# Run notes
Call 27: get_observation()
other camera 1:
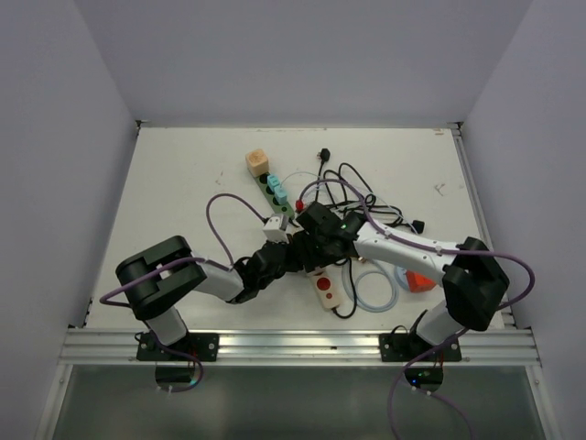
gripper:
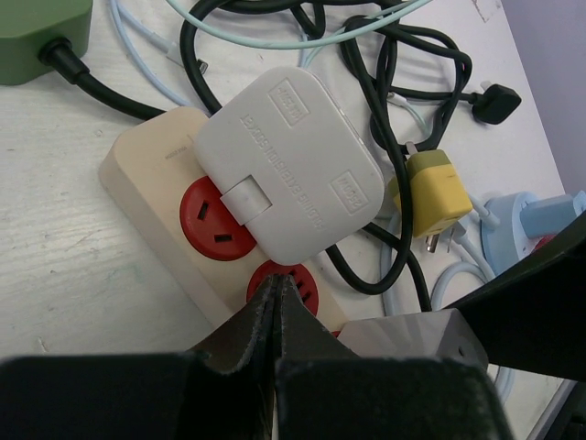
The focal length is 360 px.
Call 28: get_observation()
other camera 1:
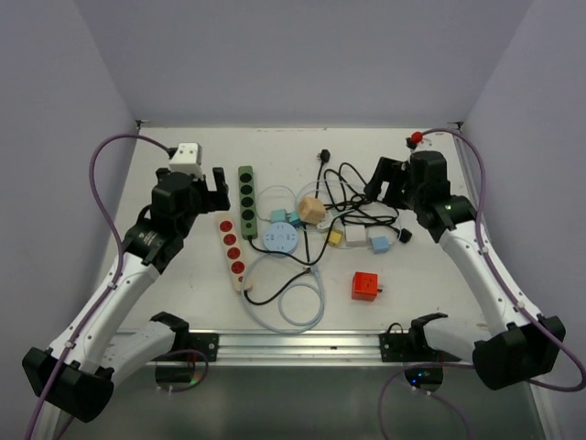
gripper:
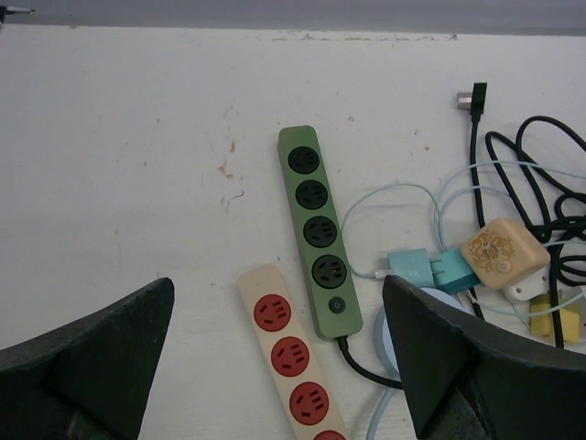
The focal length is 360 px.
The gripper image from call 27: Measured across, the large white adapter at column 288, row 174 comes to 6 centimetres.
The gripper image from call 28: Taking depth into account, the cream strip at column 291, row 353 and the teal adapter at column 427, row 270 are 17 centimetres apart.
